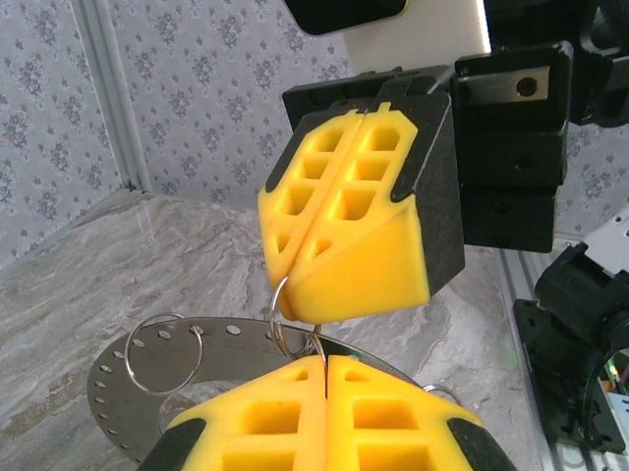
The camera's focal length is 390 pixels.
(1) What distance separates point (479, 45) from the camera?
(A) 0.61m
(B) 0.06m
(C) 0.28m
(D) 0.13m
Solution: D
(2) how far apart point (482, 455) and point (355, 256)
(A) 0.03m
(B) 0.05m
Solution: B
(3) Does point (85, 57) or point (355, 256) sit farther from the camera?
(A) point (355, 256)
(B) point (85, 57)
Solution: B
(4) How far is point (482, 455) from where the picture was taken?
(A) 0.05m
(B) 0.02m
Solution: A
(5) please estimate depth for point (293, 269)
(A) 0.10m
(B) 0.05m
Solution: A
